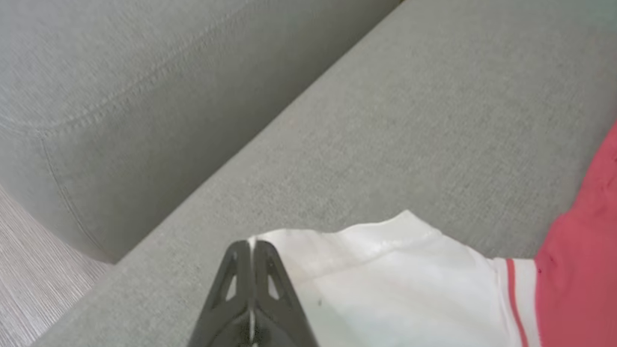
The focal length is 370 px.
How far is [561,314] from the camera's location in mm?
174

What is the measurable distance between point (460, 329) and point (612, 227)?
10.1cm

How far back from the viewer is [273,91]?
1.326ft

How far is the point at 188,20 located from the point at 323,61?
17.0 cm

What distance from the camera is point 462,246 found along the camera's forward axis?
190mm

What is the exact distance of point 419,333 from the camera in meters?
0.160

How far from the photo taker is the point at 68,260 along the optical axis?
1.713 feet

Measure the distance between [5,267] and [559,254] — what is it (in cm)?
69.1

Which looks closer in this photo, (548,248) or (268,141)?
(548,248)

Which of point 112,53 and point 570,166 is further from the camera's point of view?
point 112,53

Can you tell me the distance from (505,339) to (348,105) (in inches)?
6.62

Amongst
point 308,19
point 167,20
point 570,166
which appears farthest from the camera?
point 308,19

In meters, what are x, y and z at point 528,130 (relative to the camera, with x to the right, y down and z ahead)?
(0.131, -0.025, 0.245)

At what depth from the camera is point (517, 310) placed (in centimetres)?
17.2

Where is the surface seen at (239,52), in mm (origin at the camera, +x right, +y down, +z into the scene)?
(-67, -115, 362)

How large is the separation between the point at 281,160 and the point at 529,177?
5.60 inches

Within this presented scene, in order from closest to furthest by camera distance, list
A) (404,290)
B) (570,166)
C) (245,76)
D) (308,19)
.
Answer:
(404,290)
(570,166)
(245,76)
(308,19)

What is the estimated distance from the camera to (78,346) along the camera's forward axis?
17.0 centimetres

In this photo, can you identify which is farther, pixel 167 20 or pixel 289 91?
pixel 289 91

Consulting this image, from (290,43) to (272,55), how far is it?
0.093 feet

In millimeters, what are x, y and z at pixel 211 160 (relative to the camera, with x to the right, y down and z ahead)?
(-100, -15, 371)

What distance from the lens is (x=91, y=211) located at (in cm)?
31.4

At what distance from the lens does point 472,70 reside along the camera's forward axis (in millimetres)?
277
